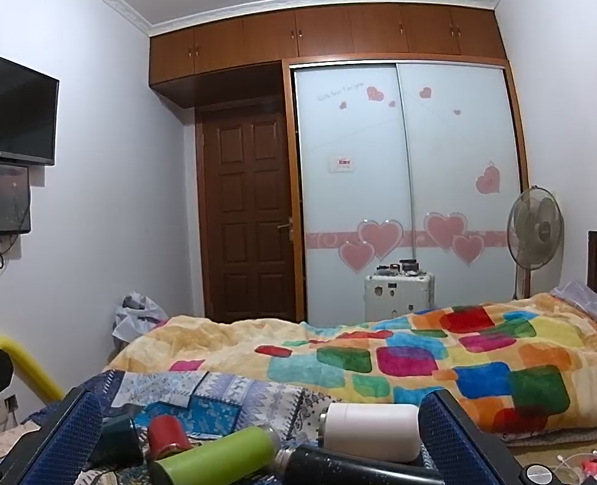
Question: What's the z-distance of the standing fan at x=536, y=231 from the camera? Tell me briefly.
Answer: 1675 millimetres, roughly.

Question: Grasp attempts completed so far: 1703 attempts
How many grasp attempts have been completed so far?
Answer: 1703 grasp attempts have been completed so far.

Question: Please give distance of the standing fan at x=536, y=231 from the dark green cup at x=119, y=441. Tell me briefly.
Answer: Approximately 1957 millimetres.

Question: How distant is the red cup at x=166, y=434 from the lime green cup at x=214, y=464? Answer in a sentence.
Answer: They're about 103 millimetres apart.

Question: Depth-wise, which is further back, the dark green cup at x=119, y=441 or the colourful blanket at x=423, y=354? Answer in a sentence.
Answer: It would be the colourful blanket.

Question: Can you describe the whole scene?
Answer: This is a bedroom with a bed under a colourful patchwork-style cover, and several cups or bottles lie at the near edge. Behind it are a brown wooden door and a wardrobe with white sliding doors decorated with pink hearts. A screen hangs on the left wall, and a fan stands on the right.

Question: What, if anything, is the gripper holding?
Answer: It doesn't appear to be holding anything.

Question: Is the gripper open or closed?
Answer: Open, with its jaws wide apart.

